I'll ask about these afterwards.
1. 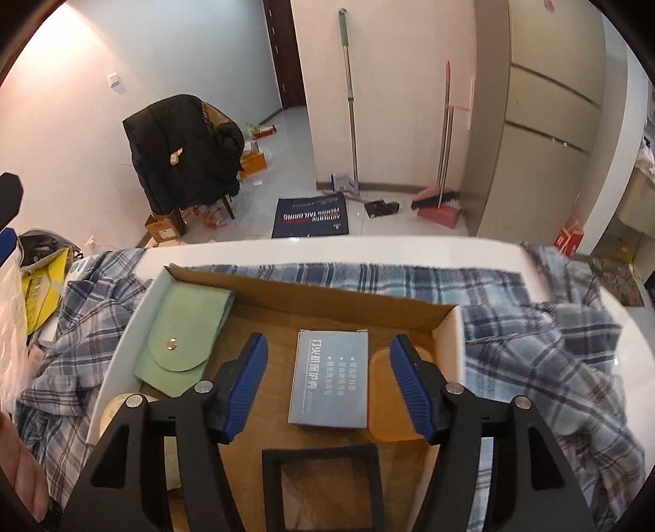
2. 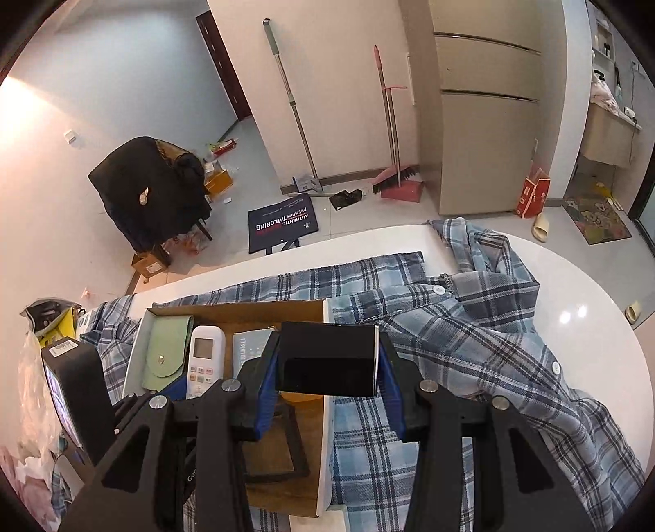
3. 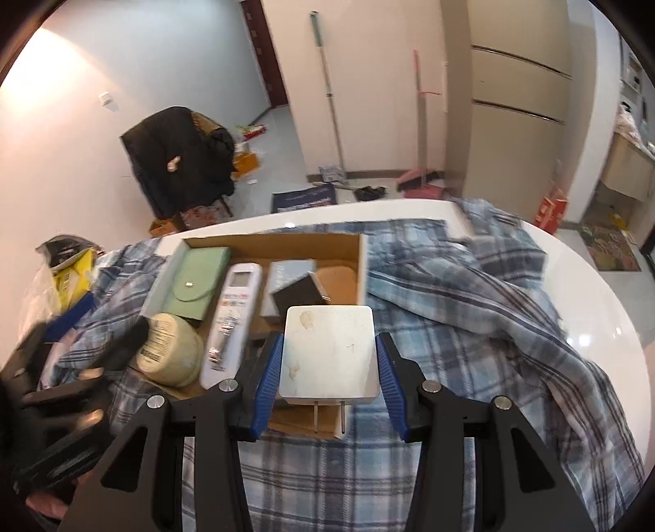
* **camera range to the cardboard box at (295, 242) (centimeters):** 26
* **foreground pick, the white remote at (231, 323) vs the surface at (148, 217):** white remote at (231, 323)
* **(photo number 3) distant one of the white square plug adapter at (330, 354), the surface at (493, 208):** surface at (493, 208)
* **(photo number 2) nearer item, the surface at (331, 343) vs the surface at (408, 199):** surface at (331, 343)
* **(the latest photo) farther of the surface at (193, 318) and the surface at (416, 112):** surface at (416, 112)
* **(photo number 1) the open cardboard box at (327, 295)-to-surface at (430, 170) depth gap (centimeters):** 118
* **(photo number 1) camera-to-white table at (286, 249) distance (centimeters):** 26
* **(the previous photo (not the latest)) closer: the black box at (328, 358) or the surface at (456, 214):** black box at (328, 358)
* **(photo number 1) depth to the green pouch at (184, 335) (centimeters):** 17
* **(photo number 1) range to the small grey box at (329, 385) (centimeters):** 14
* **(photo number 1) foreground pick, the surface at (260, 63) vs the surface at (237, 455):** surface at (237, 455)
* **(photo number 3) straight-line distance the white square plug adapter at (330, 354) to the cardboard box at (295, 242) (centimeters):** 17
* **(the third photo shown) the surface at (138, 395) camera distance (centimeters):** 21
